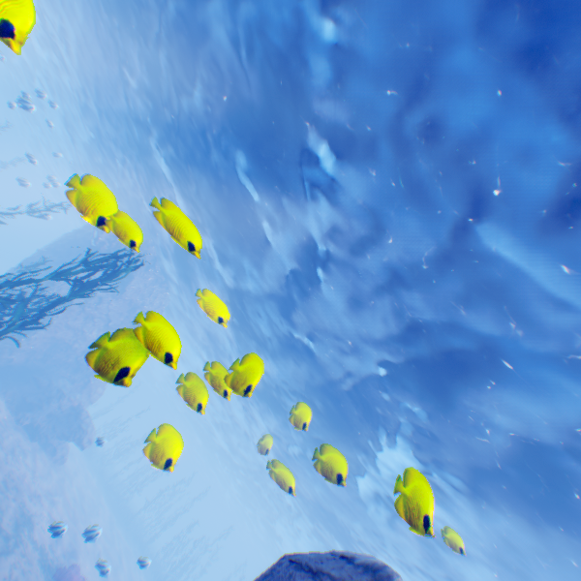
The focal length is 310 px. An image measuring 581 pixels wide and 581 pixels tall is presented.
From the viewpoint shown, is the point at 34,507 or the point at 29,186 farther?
the point at 29,186

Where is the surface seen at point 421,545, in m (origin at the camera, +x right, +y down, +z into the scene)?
(6.44, 12.57, 15.28)

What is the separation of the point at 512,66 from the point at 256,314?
14.3 metres

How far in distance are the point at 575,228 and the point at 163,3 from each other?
15434mm

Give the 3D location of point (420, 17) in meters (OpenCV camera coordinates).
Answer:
(2.64, -5.55, 6.39)

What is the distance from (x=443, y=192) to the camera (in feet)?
24.6

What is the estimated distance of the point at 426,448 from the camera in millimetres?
11939

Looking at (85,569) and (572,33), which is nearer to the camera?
(572,33)

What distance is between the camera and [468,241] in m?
7.59

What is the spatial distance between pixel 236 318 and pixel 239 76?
511 inches

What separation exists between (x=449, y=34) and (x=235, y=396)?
2695 cm

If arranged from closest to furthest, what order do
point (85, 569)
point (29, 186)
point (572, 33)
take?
point (572, 33), point (85, 569), point (29, 186)

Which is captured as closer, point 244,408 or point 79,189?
point 79,189

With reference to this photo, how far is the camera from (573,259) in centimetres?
628

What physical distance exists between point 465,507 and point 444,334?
25.2 feet

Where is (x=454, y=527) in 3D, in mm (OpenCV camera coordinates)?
(6718, 9717, 12761)

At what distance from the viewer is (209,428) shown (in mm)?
43559

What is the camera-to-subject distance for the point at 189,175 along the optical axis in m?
16.2

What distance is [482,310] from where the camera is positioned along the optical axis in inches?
317

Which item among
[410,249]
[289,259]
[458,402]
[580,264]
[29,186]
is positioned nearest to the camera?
[580,264]

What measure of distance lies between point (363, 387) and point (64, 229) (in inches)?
3082

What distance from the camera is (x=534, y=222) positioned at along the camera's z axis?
6.49m

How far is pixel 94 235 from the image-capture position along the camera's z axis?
23142mm
